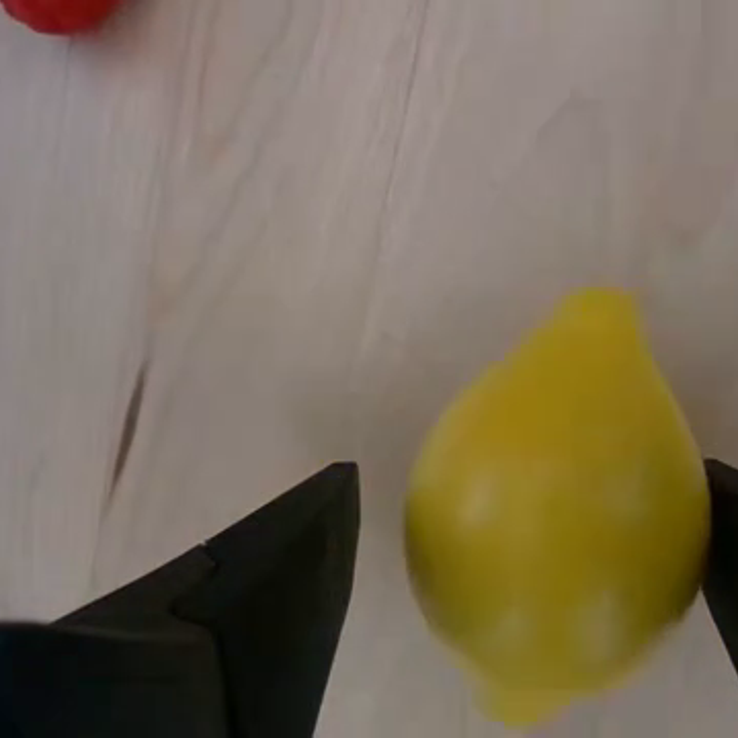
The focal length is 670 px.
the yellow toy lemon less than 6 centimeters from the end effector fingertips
yes
